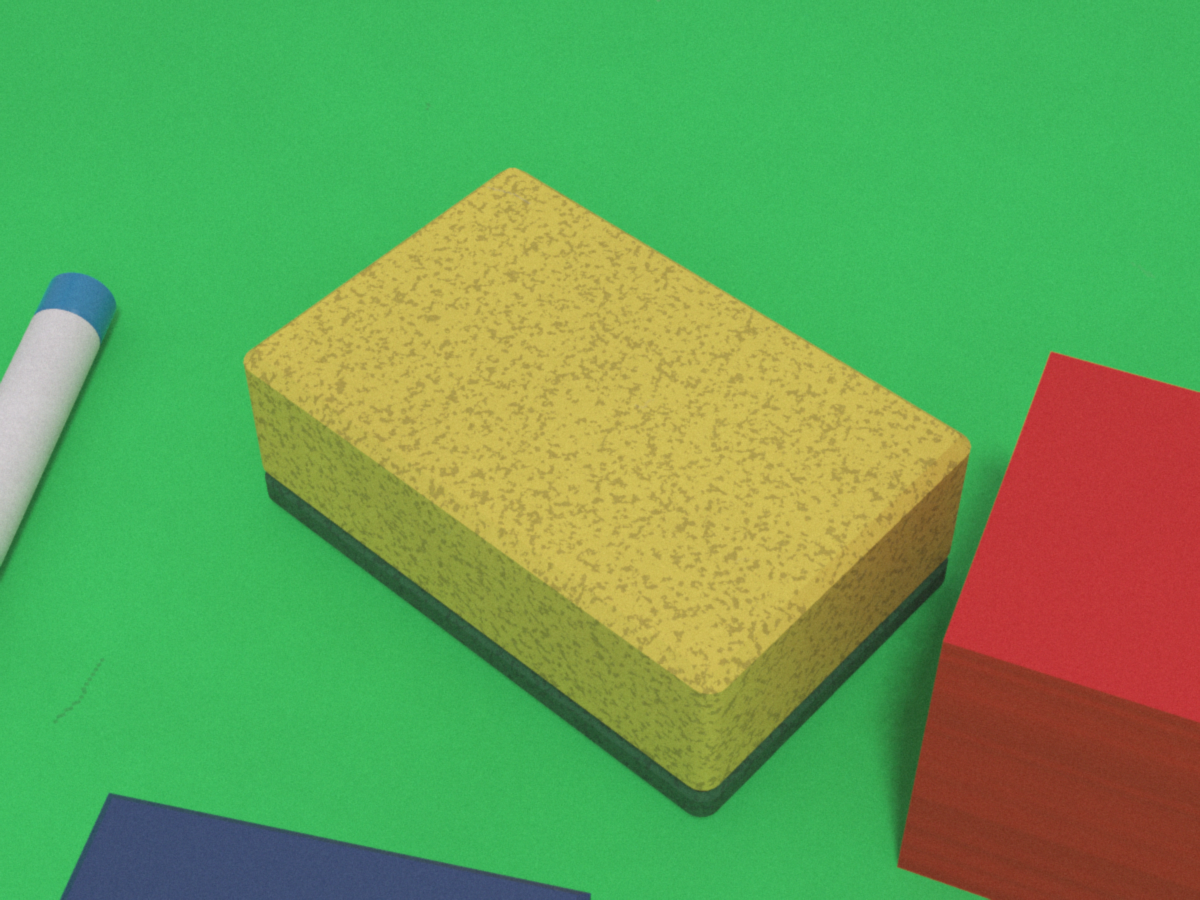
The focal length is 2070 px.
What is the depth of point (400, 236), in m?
0.379
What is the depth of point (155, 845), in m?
0.230
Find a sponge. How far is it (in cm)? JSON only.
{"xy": [609, 480], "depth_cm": 29.5}
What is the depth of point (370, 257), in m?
0.375
